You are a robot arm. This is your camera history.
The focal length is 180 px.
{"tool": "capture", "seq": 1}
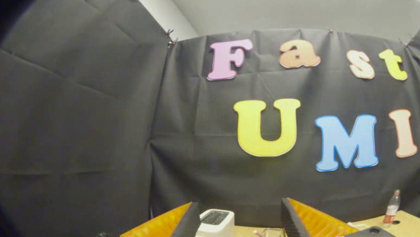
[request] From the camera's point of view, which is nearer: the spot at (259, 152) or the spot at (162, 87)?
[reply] Should be the spot at (259, 152).
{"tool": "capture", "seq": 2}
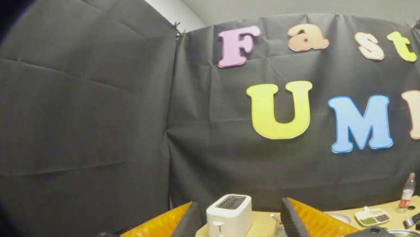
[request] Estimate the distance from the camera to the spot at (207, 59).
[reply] 1121 mm.
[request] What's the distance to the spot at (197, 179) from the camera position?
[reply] Approximately 973 mm.
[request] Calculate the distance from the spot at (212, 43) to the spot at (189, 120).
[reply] Roughly 644 mm in a straight line.
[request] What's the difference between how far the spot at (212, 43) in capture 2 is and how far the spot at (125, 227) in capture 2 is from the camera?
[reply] About 541 mm further away.
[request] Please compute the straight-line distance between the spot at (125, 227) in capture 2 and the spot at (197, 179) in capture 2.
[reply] Somewhere around 536 mm.
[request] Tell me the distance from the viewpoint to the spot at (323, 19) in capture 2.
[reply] Looks like 808 mm.
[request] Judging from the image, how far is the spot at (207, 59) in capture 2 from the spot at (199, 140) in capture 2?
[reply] 615 mm
